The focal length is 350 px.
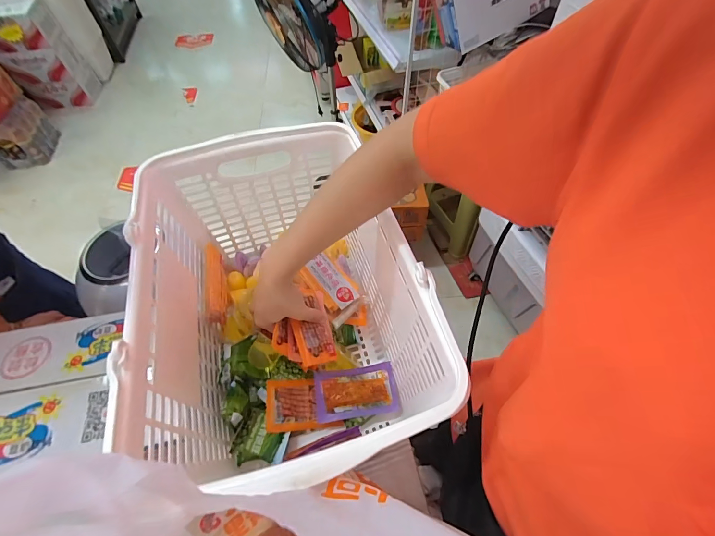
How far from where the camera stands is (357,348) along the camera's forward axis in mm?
556

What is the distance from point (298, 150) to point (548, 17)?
0.861m

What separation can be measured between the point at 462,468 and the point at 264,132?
501 mm

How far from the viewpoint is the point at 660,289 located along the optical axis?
0.165 meters

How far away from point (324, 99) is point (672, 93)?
6.706 feet

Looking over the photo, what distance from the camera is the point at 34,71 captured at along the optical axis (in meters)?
2.000

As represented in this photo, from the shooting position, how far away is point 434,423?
285 millimetres

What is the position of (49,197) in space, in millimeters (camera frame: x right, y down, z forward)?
(-1540, -354, 1759)

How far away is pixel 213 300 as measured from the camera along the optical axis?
52.6cm

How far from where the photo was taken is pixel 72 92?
7.081 ft

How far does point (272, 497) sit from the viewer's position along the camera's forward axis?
24.4 cm

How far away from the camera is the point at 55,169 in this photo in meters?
1.879

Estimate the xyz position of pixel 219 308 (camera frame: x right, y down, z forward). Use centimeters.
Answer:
(-20.5, 6.0, 52.5)

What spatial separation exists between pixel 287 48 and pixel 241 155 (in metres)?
0.906

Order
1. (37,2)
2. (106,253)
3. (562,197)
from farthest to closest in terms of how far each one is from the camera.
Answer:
(37,2) > (106,253) > (562,197)

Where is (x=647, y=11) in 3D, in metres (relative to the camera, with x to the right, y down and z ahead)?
(0.130, -0.116, 0.159)

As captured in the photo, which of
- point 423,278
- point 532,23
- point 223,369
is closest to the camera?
point 423,278

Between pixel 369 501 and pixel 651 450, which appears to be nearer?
pixel 651 450

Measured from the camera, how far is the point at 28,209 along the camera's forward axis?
1656 millimetres

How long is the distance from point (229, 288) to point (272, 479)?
37.8 cm

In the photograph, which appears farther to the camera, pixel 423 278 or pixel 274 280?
pixel 274 280

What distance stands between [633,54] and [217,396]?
0.522 m

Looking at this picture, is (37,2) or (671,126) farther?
(37,2)
